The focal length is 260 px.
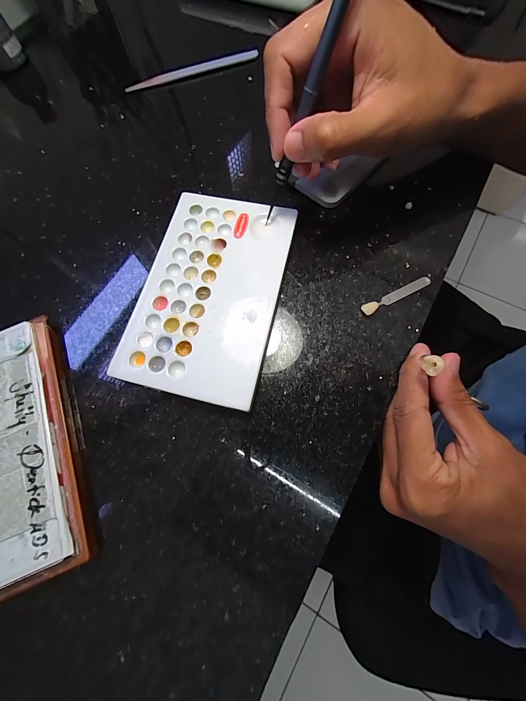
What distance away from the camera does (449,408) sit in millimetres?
154

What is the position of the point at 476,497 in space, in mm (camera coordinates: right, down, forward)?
(107, 74, 132)

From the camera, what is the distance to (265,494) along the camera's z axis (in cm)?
15.2

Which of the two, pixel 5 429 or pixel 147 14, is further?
pixel 147 14

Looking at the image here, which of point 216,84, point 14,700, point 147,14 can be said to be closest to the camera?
point 14,700

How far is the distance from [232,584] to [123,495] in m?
0.078

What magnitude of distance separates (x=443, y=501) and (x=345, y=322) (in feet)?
0.368

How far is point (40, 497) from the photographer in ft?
0.471

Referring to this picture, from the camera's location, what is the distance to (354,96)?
0.147m

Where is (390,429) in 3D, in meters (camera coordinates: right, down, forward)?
(0.079, 0.049, 0.164)

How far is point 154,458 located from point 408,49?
258 millimetres

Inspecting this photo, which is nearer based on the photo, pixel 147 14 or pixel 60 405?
pixel 60 405

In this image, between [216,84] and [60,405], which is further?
[216,84]

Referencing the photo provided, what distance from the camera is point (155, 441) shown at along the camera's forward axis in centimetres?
16.4

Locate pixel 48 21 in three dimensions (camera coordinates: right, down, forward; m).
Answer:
(-0.266, -0.408, 0.328)

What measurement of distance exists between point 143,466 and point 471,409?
0.637 feet

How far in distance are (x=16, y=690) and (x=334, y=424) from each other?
20.8cm

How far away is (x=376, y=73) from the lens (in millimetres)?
136

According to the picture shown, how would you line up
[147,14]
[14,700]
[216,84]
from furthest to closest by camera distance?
1. [147,14]
2. [216,84]
3. [14,700]

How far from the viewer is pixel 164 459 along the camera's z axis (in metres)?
0.160

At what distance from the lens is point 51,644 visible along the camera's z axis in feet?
0.442

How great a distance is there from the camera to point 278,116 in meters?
0.149

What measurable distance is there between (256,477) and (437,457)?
9.8 centimetres
